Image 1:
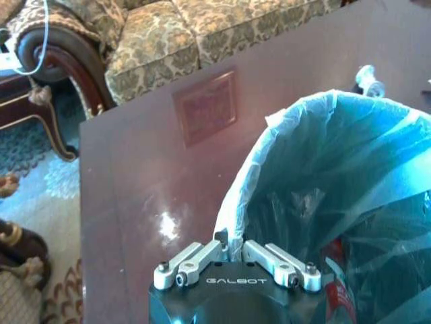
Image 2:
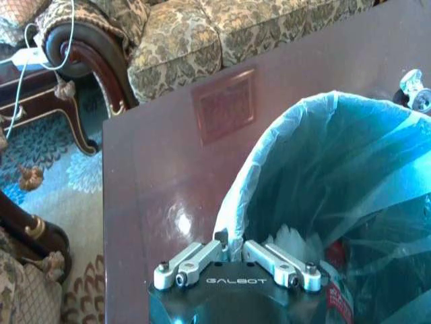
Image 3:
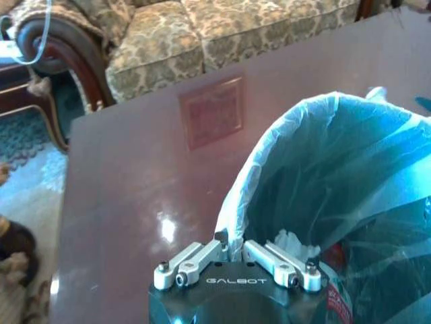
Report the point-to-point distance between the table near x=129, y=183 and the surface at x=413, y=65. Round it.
It's about 106 cm.

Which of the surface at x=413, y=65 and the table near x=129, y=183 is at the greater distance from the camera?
That's the surface at x=413, y=65.

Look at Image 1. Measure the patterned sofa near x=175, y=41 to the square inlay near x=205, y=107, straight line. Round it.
That's roughly 57 cm.

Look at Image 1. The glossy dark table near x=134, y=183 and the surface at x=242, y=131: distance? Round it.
Estimated: 35 cm.

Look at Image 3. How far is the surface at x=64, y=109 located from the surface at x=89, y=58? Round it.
Around 80 cm, point to point.

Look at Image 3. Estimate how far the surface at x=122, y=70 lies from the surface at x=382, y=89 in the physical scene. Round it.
I'd say 113 cm.

